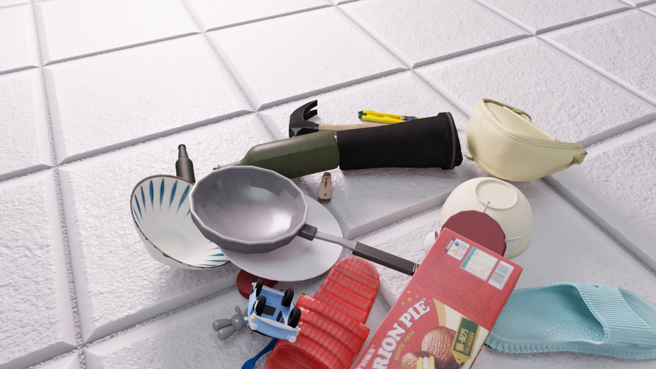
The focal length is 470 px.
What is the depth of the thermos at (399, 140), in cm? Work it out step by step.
Edges: (339, 161), (459, 139)
Real span across the line of sight ~ 22.4 cm
Apparent span = sqrt((459 - 339)**2 + (161 - 139)**2) = 122 px
Depth = focal length * real span / apparent span = 470 * 22.4 / 122 = 86.3 cm
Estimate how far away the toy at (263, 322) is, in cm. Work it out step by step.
Edges: (212, 327), (300, 329)
Real span across the line of sight ~ 12.1 cm
Apparent span = sqrt((300 - 212)**2 + (329 - 327)**2) = 88 px
Depth = focal length * real span / apparent span = 470 * 12.1 / 88 = 64.6 cm
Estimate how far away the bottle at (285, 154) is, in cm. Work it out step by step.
Edges: (217, 168), (336, 143)
Real span across the line of sight ~ 21.2 cm
Apparent span = sqrt((336 - 217)**2 + (168 - 143)**2) = 122 px
Depth = focal length * real span / apparent span = 470 * 21.2 / 122 = 81.7 cm
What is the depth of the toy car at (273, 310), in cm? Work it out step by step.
Edges: (248, 303), (299, 317)
Real span across the line of sight ~ 6.6 cm
Apparent span = sqrt((299 - 248)**2 + (317 - 303)**2) = 53 px
Depth = focal length * real span / apparent span = 470 * 6.6 / 53 = 58.5 cm
